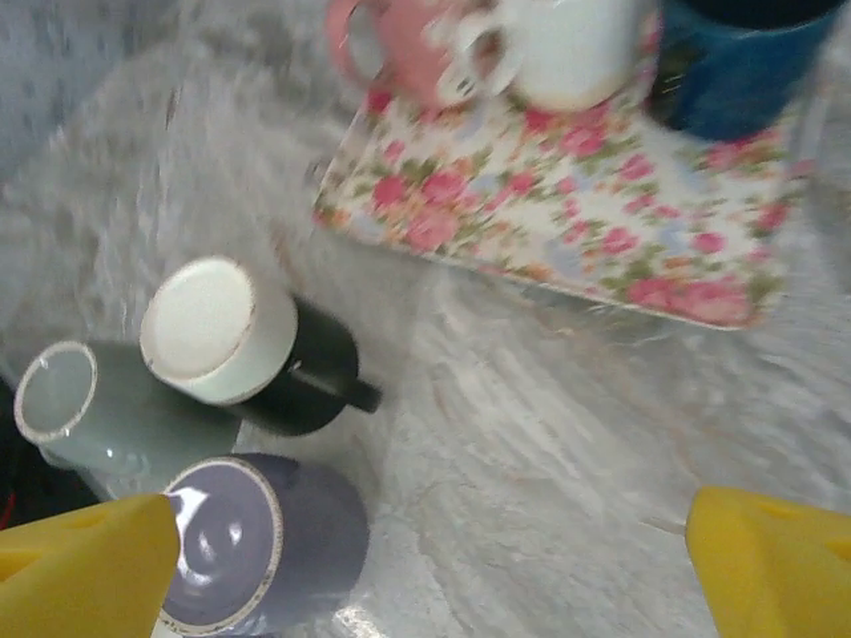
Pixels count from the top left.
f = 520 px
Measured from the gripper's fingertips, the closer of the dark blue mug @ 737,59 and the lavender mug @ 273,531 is the lavender mug.
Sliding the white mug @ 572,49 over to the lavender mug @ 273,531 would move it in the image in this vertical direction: down.
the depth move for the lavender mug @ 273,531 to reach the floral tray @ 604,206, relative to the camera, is farther
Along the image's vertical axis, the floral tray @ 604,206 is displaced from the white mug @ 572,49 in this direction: down.
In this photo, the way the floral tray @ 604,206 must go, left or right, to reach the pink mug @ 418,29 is left.
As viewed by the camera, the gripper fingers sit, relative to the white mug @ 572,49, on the left.
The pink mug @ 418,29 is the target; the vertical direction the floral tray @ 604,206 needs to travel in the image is up.
